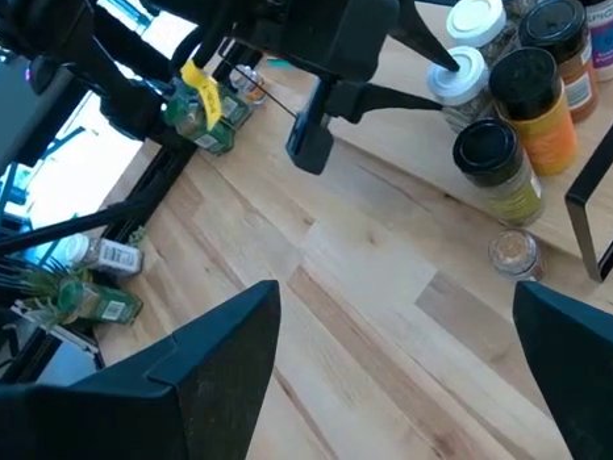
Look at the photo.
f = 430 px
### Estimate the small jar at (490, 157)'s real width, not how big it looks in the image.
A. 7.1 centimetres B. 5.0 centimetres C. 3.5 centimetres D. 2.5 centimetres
C. 3.5 centimetres

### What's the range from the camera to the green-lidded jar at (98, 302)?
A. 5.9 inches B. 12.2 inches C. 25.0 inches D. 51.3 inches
C. 25.0 inches

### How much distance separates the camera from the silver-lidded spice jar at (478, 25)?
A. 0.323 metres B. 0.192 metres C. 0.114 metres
A. 0.323 metres

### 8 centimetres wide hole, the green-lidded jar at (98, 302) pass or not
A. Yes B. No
A. Yes

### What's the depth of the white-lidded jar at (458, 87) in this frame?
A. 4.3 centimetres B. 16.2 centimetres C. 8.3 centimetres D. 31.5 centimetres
D. 31.5 centimetres

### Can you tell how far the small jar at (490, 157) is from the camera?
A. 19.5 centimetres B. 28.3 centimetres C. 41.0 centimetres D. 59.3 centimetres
B. 28.3 centimetres

